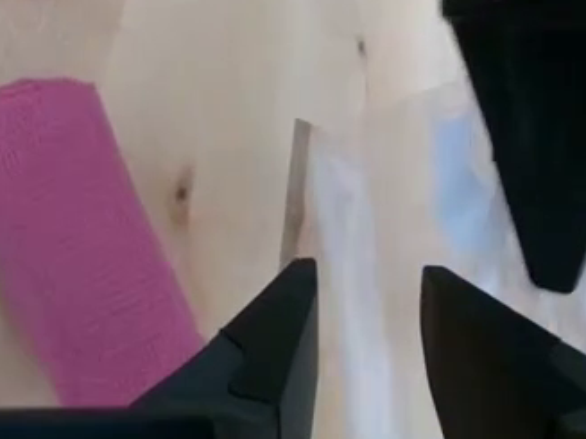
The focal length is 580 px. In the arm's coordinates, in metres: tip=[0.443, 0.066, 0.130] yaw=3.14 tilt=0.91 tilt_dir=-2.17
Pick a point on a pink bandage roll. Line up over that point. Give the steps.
Pink bandage roll: pixel (29, 162)
Where the gripper would land: (158, 331)
Offset right in the image ≈ -0.048 m
Offset up in the image ≈ 0.046 m
Image right, in the arm's axes = (cos(yaw), sin(yaw)) = (cos(3.14), sin(3.14)) = (-1.000, 0.002)
Image up, in the arm's axes = (-sin(yaw), cos(yaw)) = (-0.002, -1.000)
Move = offset right × image right + offset up × image up = -0.048 × (-1.000, 0.002) + 0.046 × (-0.002, -1.000) = (0.048, -0.046) m
Target = tip + move = (0.443, 0.066) + (0.048, -0.046) = (0.491, 0.020) m
Distance to move = √(0.048² + (-0.046)²) = 0.066 m
Already lined up (within 0.02 m)? 0.066 ≥ 0.02, so no
